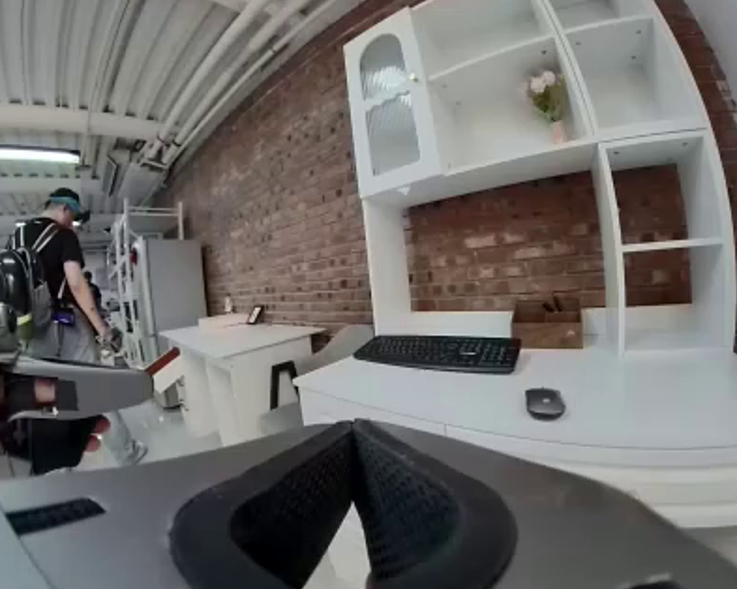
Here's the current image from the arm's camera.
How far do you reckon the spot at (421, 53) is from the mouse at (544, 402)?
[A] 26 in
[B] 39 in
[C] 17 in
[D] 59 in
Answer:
B
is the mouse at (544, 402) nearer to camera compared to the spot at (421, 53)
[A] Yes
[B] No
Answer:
A
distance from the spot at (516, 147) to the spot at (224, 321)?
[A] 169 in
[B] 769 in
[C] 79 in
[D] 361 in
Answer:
C
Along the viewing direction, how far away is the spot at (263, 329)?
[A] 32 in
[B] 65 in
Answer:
B
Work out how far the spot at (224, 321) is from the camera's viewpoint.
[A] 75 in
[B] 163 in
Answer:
A
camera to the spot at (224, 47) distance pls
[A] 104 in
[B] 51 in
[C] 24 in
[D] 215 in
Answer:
B
